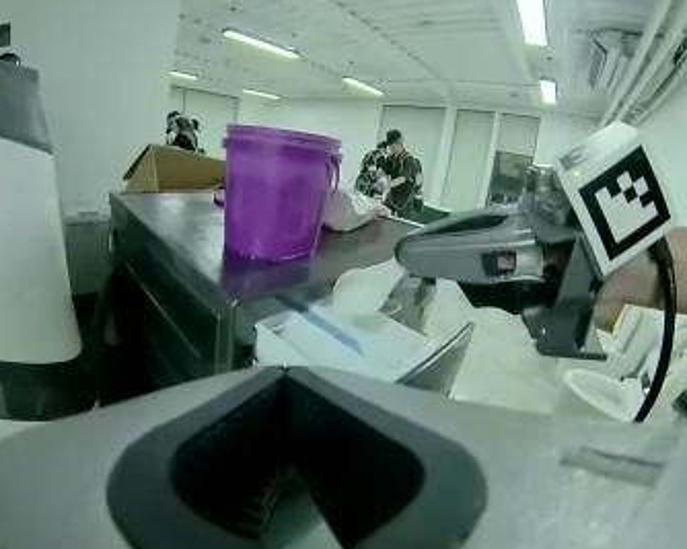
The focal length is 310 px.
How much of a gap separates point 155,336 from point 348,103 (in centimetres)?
500.4

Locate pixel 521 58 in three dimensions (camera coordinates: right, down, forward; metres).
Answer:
(2.097, -2.250, 2.811)

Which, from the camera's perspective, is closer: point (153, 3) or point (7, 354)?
point (7, 354)

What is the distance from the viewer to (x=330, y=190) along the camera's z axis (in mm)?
410

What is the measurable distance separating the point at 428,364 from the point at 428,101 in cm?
541.0

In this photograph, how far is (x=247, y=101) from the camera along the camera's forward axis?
4.536m

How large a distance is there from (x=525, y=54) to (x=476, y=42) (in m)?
0.578

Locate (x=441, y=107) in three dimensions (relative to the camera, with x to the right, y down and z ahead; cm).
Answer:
(169.2, -263.2, 462.5)

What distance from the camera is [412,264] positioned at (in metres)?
0.247

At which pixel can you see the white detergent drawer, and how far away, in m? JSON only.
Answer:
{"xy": [348, 338], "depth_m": 0.362}

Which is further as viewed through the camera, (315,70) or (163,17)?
(315,70)

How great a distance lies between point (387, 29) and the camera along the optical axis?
3010mm

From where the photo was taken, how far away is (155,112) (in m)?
1.301

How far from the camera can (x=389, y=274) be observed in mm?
268

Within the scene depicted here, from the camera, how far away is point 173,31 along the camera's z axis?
1.166m

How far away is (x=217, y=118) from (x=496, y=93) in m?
4.534

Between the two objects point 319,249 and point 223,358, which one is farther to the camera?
point 319,249

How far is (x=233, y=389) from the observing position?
9.2 cm
